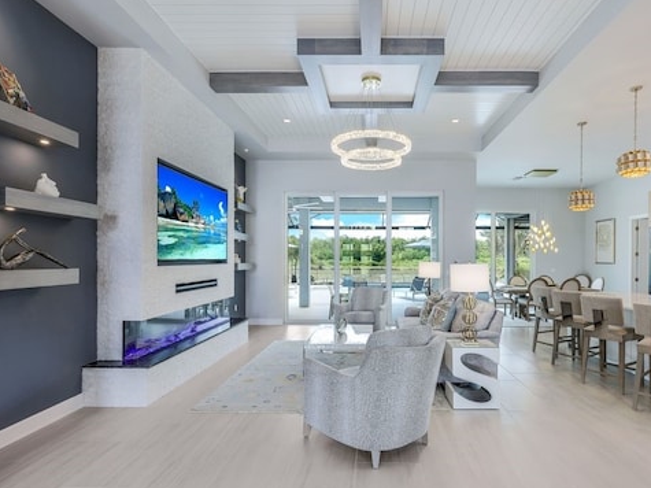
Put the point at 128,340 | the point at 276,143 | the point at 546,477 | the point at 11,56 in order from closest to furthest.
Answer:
the point at 546,477 < the point at 11,56 < the point at 128,340 < the point at 276,143

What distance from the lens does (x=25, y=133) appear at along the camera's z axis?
307 centimetres

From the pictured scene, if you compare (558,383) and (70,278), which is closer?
(70,278)

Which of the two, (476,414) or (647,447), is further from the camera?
(476,414)

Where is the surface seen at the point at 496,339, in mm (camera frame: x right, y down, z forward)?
(1752, 973, 3698)

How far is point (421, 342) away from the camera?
2.52 metres

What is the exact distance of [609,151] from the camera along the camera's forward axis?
6.31 metres

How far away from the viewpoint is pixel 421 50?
3.83 meters

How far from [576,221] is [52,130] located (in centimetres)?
1083

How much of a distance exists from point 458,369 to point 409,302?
4.60 m

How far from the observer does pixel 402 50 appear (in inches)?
152

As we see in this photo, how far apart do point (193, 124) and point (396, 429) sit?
4.22 metres

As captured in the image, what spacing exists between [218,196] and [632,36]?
4.93m

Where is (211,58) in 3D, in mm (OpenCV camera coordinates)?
(-1236, -2065, 4594)

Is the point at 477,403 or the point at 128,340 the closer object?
the point at 477,403

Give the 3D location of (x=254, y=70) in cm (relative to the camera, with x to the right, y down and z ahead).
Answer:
(-82, -206, 483)

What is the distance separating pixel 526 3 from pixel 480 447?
12.0ft

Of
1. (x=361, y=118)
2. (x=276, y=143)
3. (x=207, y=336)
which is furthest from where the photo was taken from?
(x=276, y=143)

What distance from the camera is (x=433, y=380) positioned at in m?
2.51

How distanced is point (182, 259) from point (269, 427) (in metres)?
2.32

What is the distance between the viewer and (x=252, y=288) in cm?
802

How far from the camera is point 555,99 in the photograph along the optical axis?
14.3 ft

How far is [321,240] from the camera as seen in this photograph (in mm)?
8115
